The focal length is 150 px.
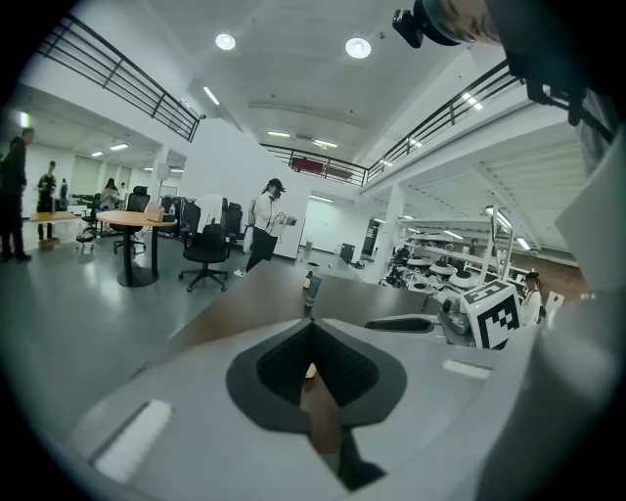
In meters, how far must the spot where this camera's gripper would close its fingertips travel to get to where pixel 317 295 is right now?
0.474

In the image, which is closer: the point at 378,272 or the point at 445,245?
the point at 445,245

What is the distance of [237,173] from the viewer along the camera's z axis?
131.55 inches

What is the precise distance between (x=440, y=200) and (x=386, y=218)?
1973mm

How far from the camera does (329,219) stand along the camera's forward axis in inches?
241.05

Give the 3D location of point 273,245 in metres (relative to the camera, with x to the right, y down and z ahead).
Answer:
(-0.518, -0.052, 1.942)

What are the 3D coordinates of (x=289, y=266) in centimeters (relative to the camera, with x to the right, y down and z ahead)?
(-13.3, 10.2, 84.3)

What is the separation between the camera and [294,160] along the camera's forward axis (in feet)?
16.271

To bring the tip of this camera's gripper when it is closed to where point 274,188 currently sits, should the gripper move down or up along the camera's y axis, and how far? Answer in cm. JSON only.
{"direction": "up", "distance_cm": 83.8}

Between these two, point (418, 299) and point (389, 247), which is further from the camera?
point (389, 247)

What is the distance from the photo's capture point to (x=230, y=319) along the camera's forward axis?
0.301 meters

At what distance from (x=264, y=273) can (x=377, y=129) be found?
6499mm

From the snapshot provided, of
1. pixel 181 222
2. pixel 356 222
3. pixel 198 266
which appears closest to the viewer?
pixel 198 266

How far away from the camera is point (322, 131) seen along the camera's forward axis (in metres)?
6.109

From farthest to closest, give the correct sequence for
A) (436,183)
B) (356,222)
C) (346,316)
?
(356,222)
(436,183)
(346,316)

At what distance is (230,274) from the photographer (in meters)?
2.133

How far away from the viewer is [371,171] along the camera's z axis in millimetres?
5007

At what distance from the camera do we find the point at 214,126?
3008mm

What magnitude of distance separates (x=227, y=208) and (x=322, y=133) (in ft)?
22.989

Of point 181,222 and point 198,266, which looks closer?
point 198,266

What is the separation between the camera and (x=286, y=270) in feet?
2.524

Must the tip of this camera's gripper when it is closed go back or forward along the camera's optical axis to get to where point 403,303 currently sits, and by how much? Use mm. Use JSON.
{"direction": "forward", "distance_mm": 551}

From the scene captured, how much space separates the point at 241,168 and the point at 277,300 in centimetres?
403.3

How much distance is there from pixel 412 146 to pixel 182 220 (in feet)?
18.346

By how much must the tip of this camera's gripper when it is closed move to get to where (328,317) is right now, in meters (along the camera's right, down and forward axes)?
(0.041, 0.155, 0.315)

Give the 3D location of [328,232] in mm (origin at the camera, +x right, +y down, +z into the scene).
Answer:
(685, -709, 6228)

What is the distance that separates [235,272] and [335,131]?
740.2 centimetres
